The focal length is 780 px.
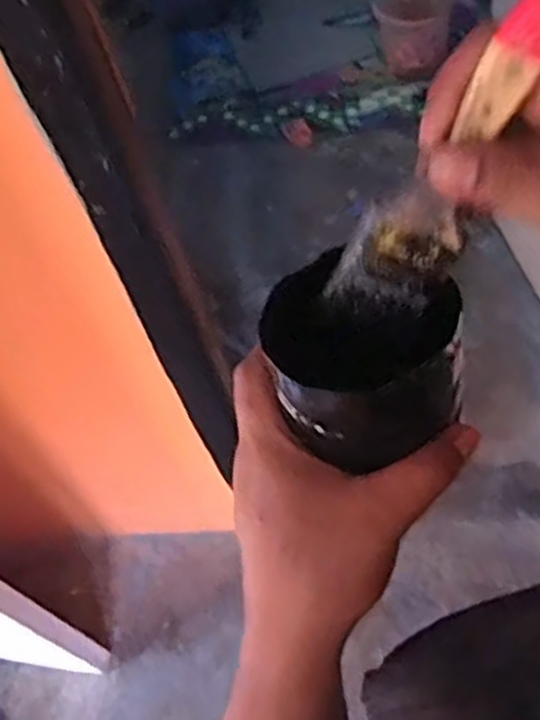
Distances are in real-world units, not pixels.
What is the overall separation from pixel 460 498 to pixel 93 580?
694mm

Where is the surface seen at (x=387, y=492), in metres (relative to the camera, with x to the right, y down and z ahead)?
(0.052, 0.058, 0.343)

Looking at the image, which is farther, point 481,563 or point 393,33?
point 393,33

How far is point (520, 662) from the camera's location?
0.303 meters

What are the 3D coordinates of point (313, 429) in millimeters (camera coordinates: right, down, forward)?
(19, 30, 345)

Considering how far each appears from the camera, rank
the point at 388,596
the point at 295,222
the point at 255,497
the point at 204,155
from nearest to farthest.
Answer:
the point at 255,497
the point at 388,596
the point at 295,222
the point at 204,155

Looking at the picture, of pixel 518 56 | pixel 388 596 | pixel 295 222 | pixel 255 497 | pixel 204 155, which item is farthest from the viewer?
pixel 204 155

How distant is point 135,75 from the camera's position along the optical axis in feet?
7.209

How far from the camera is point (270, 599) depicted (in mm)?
344

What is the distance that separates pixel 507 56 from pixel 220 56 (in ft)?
6.993

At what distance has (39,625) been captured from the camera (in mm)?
1158

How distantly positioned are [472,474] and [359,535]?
46.48 inches

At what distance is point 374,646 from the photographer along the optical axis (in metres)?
1.314

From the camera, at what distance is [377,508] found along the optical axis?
34.2 centimetres

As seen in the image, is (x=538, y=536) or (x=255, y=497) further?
(x=538, y=536)

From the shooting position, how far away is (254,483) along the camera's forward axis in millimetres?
356

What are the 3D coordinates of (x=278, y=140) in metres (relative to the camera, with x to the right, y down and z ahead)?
(0.022, -0.569, 2.012)

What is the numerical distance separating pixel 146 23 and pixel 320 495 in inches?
85.38

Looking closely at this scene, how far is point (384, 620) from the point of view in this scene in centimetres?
135.0

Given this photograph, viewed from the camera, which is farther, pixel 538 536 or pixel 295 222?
pixel 295 222

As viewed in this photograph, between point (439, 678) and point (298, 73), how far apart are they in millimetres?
2165

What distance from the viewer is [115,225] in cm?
81.9

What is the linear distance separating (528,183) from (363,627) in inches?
46.74
